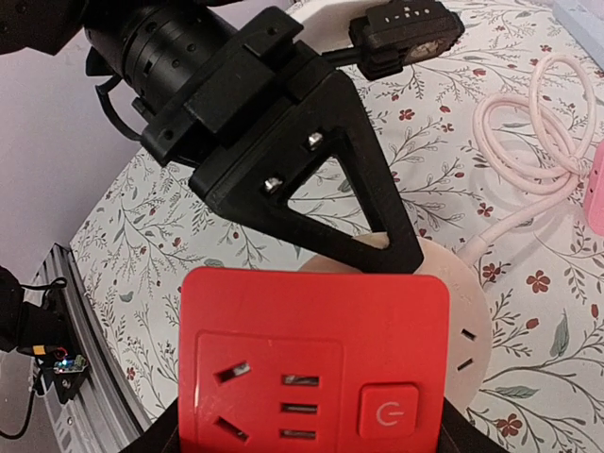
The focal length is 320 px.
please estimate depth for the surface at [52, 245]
19 inches.
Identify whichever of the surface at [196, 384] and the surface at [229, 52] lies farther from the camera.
The surface at [229, 52].
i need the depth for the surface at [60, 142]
17 inches.
